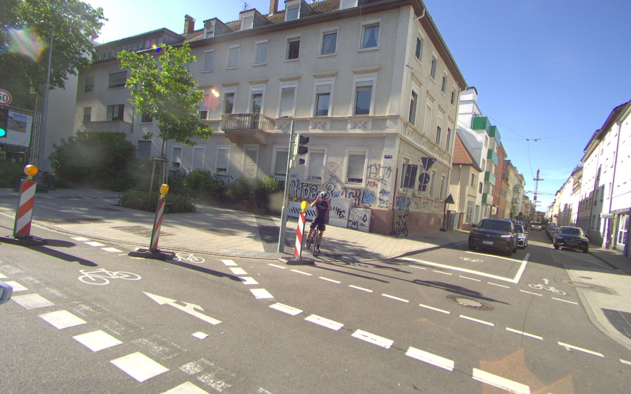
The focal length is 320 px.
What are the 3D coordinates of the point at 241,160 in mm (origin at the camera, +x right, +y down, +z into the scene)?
(-5125, -2982, 22078)

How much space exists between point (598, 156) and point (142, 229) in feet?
169

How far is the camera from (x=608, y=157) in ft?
110

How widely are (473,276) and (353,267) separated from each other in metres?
3.64

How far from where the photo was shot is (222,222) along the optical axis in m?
13.2

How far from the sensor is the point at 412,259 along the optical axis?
35.4 feet

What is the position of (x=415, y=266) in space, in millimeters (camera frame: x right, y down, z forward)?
(2928, 1721, 9590)

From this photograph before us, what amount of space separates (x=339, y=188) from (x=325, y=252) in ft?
29.2

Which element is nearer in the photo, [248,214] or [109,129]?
[248,214]

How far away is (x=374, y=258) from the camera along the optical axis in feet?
33.2

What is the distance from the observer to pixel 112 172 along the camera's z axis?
74.3 ft

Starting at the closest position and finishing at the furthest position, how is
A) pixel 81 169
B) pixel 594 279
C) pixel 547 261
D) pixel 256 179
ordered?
pixel 594 279
pixel 547 261
pixel 256 179
pixel 81 169

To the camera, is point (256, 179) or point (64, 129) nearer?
point (256, 179)

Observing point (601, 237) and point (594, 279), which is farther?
point (601, 237)

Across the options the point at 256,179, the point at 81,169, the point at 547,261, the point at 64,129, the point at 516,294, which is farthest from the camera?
the point at 64,129

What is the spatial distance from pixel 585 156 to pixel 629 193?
108 ft

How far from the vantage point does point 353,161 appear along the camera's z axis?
1813 cm

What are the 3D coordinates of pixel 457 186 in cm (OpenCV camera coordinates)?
(1484, -202, 3430)

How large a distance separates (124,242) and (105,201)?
1030 cm

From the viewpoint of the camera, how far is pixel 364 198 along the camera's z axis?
57.4ft

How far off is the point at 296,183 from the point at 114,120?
72.3ft

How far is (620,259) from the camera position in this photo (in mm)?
19150

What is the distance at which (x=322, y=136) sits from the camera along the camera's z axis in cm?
1893
